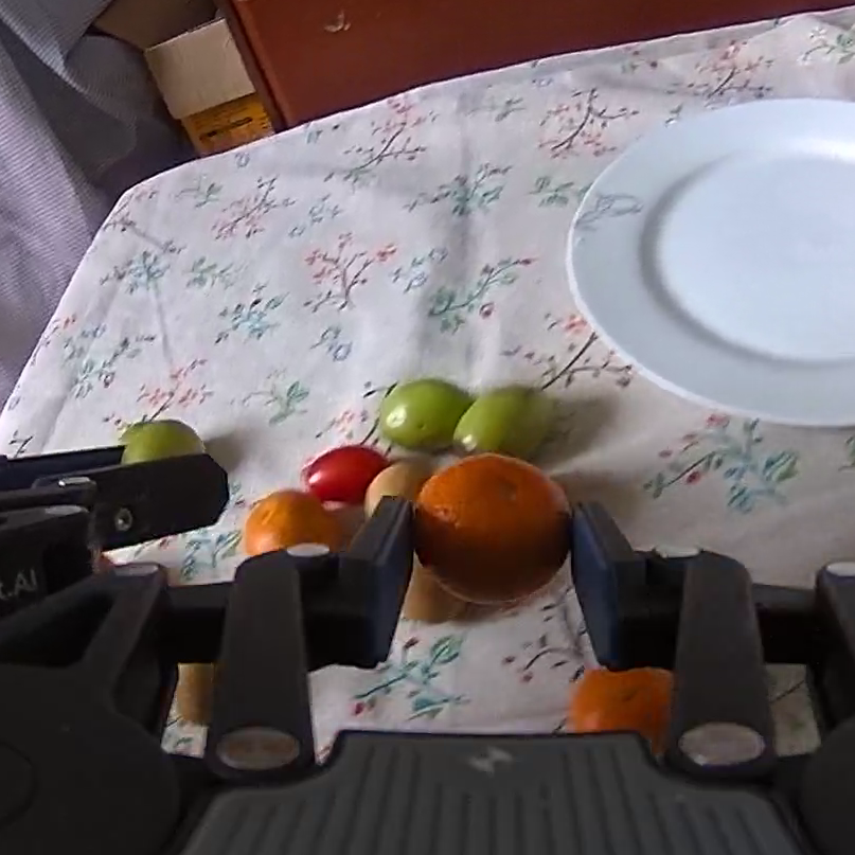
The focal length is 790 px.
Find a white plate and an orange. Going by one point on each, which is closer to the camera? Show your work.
White plate: at (802, 262), depth: about 30.6 cm
Orange: at (490, 529), depth: about 13.6 cm
Depths: 13.6 < 30.6
Closer: orange
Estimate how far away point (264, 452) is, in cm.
31.4
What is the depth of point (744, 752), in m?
0.056
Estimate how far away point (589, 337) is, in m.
0.315
